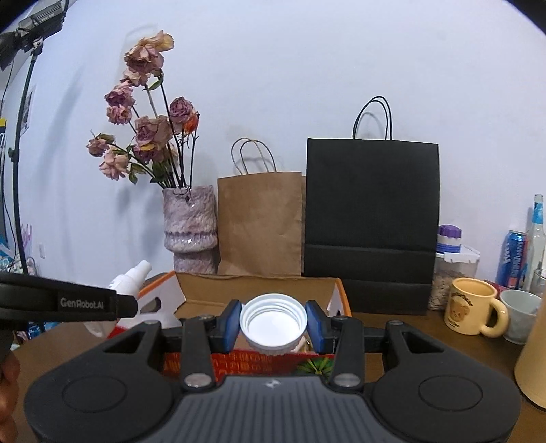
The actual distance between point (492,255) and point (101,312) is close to 733 mm.
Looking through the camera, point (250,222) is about 555 mm away.
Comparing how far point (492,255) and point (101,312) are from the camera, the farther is point (492,255).
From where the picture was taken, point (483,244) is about 463 mm away.
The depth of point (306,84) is 509 mm.
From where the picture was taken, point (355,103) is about 489 mm away.
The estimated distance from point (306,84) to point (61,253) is 1327 mm.
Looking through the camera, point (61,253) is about 968 mm away.
